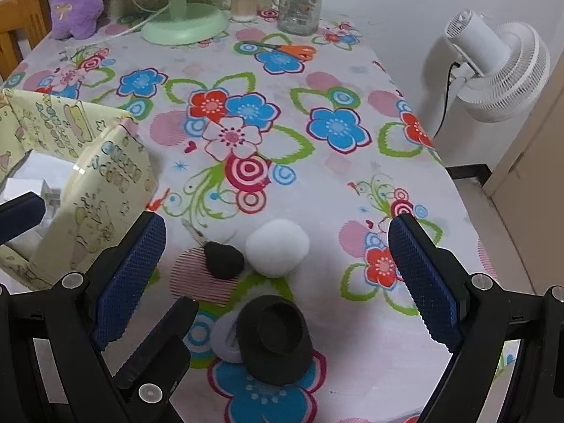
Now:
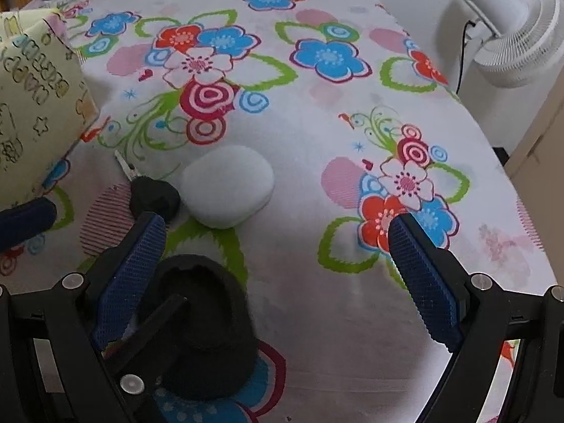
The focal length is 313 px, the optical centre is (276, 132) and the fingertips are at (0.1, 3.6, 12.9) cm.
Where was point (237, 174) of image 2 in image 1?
[284, 241]
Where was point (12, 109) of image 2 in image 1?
[107, 203]
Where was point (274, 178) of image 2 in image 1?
[309, 242]
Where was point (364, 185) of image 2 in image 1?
[368, 240]
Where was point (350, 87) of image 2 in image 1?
[355, 156]
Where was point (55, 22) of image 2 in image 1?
[130, 126]
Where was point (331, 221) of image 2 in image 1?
[347, 267]
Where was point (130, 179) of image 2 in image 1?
[201, 244]
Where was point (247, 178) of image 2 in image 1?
[291, 243]
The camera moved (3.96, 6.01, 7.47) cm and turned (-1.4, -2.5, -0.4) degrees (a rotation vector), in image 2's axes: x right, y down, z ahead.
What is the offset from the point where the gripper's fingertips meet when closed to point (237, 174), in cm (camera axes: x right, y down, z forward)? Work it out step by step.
Same point in image 1: (284, 241)
Lens distortion: small
Without the rotation = (284, 241) rotated by (1.4, 2.5, 0.4) degrees = (297, 233)
Shift in x = 297 - 237 = 60 px
Pixels from centre = 297 - 276 = 21 px
Depth = (focal length * move right - pixels from centre * move ahead) / shift = (313 * 3.96 - 21 * 7.47) / 60 = (1239.48 - 156.87) / 60 = 1082.61 / 60 = 18.0 cm
Right of the camera = (x - centre x) * depth / focal length = (237 - 276) * 18.0 / 313 = -2.2 cm
Down from the camera = (y - centre y) * depth / focal length = (174 - 132) * 18.0 / 313 = 2.4 cm
From the fingertips = (right, down, depth) - fingertips = (-2.2, 2.4, 18.0) - (0.1, 3.6, 12.9) = (-2.3, -1.2, 5.1) cm
Would closing now pinch that exact spot? no
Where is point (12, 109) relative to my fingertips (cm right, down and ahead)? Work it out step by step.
Same point in image 1: (107, 203)
Lens distortion: too large to triangulate
Estimated depth ~ 13.6 cm
Right of the camera ~ -15.7 cm
Down from the camera ~ -1.3 cm
From the fingertips = (right, down, depth) - fingertips = (-15.7, -1.3, 13.6) - (0.1, 3.6, 12.9) = (-15.8, -4.9, 0.7) cm
Would closing now pinch that exact spot? no
